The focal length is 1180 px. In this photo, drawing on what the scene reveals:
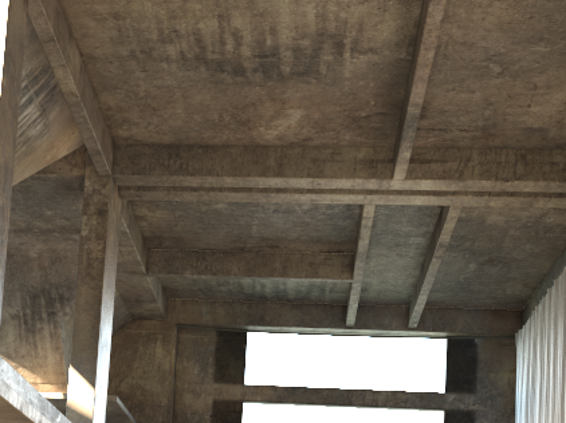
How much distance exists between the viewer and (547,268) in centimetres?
2537

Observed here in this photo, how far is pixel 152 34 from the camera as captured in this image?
16524 mm

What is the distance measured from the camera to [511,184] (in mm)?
19679

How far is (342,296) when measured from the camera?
91.3 ft

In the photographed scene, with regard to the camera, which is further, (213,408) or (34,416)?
(213,408)

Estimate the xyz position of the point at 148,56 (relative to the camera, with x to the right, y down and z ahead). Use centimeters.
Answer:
(-189, -212, 1713)

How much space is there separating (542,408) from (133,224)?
8.88 meters

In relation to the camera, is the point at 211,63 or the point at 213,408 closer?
the point at 211,63

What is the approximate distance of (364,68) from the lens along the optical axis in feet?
57.0

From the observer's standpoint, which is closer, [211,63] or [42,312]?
[211,63]

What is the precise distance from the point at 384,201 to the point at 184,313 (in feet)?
30.2

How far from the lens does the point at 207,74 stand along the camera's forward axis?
17.6 metres

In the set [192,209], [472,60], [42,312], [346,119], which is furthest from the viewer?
[42,312]

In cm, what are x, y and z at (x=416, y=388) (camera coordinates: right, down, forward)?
(632, 828, 5620)

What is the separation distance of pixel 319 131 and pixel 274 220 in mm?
4126

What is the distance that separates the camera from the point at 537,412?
79.4 feet

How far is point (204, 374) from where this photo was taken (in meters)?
28.2

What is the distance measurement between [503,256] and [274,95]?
8.40 metres

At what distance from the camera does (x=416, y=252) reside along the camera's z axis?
24685mm

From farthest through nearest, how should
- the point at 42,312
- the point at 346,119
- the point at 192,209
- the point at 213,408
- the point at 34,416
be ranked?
the point at 213,408 > the point at 42,312 > the point at 192,209 > the point at 346,119 > the point at 34,416

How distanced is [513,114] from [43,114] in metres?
6.92

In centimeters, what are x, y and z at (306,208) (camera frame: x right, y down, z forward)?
(42, -4, 2251)

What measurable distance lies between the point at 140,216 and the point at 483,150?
6.83 metres
